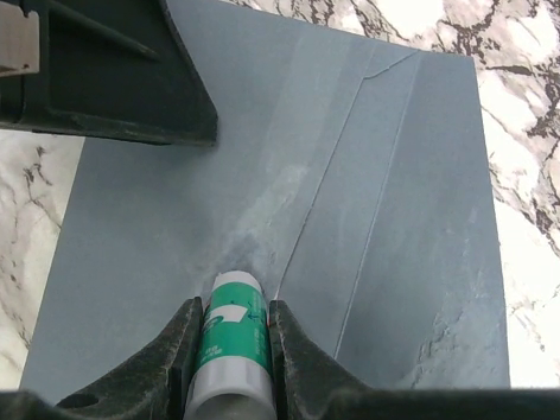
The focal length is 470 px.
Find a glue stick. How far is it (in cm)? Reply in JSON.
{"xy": [230, 418], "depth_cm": 10.0}
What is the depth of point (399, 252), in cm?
16.5
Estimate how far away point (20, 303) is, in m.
0.176
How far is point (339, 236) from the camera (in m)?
0.166
